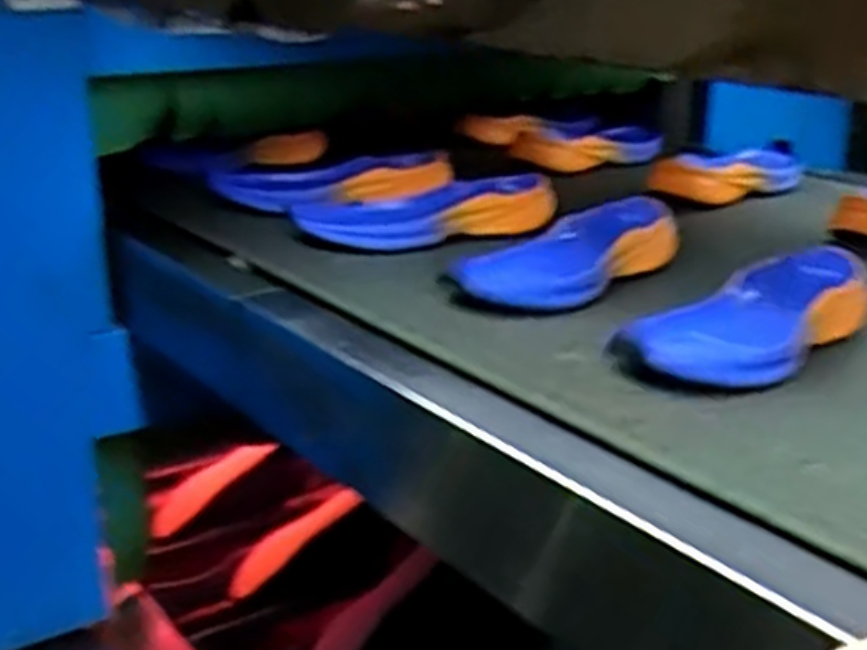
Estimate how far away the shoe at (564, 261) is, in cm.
82.7
